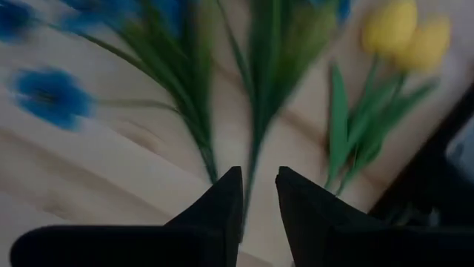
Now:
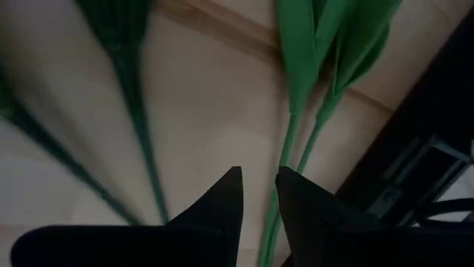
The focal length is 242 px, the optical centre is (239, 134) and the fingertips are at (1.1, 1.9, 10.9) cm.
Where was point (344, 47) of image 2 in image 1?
[360, 148]
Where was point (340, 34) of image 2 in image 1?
[359, 142]
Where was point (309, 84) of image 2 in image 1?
[340, 162]
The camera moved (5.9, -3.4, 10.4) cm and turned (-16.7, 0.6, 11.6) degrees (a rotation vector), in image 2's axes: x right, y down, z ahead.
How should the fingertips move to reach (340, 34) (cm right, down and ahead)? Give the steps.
In image 1: (359, 142)
Lens distortion: small, but there's too little parallax to triangulate reliably
Estimated depth ≈ 11.7 cm
Right of the camera = (x - centre x) · depth / focal length = (340 - 239) · 11.7 / 242 = 4.9 cm
Down from the camera = (y - centre y) · depth / focal length = (34 - 134) · 11.7 / 242 = -4.8 cm
Offset = (right, down, depth) - fingertips = (4.9, -4.8, 11.7) - (1.1, 1.9, 10.9) = (3.8, -6.7, 0.8) cm
Would closing now pinch that exact spot? no
